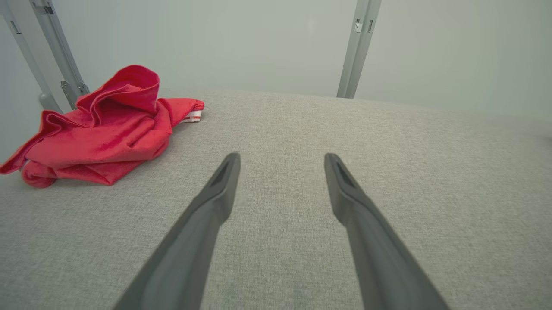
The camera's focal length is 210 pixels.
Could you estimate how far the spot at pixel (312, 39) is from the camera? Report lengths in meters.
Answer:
0.622 meters.
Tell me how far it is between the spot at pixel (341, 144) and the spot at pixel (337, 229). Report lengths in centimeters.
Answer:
12.9 centimeters.
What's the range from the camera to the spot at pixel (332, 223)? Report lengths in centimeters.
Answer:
19.0 centimeters.
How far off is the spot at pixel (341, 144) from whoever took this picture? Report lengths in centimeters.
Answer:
28.3 centimeters.
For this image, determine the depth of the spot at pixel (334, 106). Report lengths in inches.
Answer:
15.3 inches.
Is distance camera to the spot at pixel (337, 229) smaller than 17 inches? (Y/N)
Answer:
Y.
